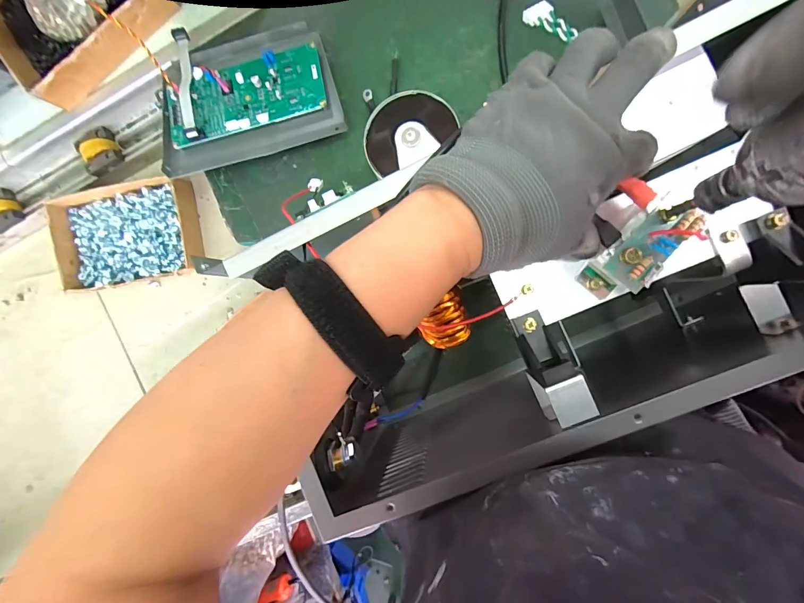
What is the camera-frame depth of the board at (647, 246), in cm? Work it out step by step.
Edges: (618, 284), (694, 209)
Real size across the view ≈ 6.9 cm
Size in pixels = √((694 - 618)² + (284 - 209)²) = 107 px
Focal length ≈ 380 px
Distance = focal length · real size / size in pixels = 380 · 6.9 / 107 = 24.5 cm
